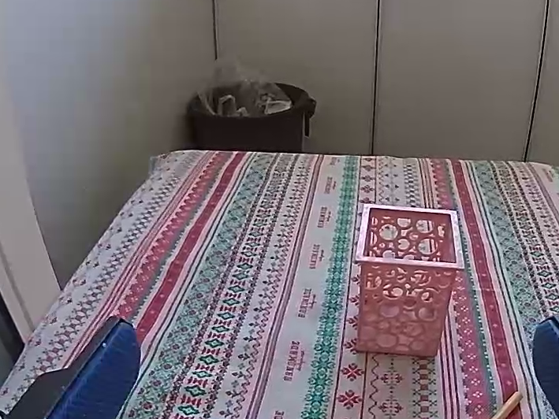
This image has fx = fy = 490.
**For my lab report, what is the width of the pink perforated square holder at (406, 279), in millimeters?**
72 mm

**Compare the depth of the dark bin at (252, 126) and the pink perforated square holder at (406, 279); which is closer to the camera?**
the pink perforated square holder

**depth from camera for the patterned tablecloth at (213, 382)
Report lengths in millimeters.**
347 mm

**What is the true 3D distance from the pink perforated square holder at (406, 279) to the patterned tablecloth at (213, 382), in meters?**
0.17 m

